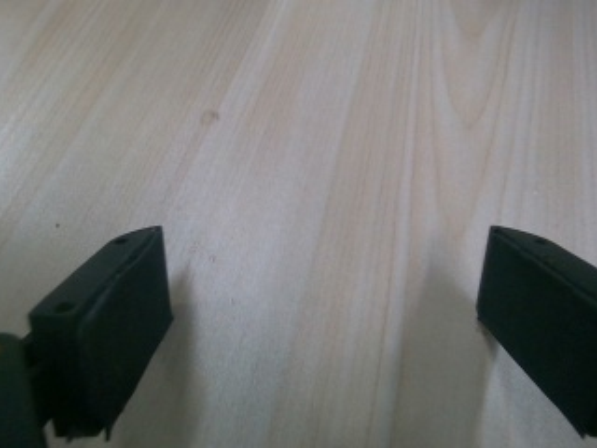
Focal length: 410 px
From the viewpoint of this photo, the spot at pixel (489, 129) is 13.1cm away.
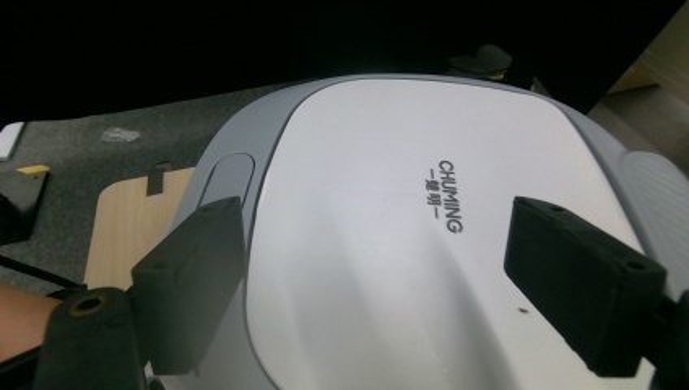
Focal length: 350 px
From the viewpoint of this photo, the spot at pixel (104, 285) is 39.7cm away.
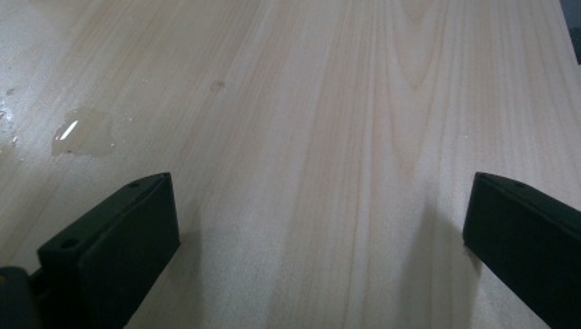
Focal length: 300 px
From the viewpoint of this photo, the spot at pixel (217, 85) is 12.4cm away.
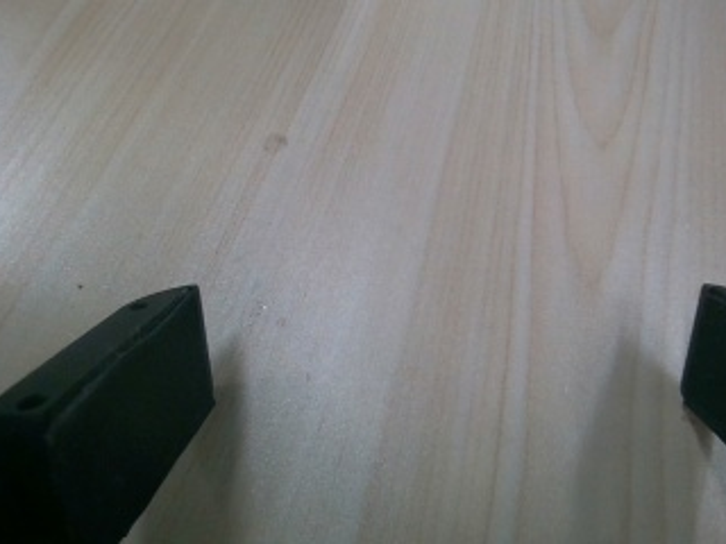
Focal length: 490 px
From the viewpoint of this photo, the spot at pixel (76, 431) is 5.7cm away.
